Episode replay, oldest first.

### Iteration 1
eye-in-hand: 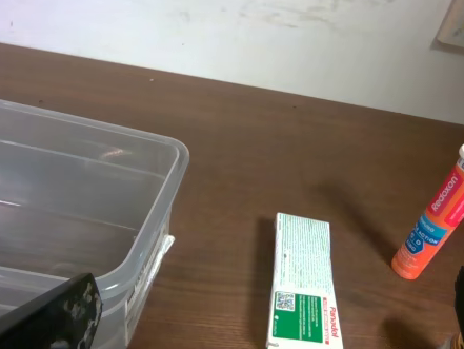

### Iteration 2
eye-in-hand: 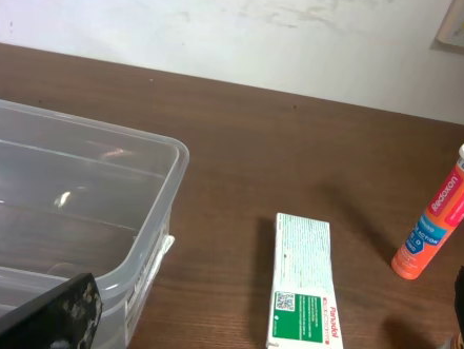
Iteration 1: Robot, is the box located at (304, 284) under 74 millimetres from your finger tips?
nope


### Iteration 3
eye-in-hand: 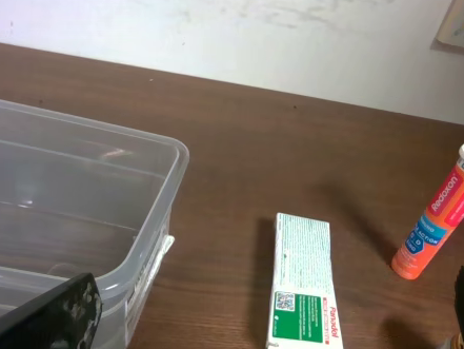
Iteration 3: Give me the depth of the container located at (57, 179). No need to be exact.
270 millimetres

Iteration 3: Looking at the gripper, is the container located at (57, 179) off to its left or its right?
left

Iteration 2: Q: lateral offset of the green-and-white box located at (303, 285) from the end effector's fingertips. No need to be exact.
29 millimetres to the right

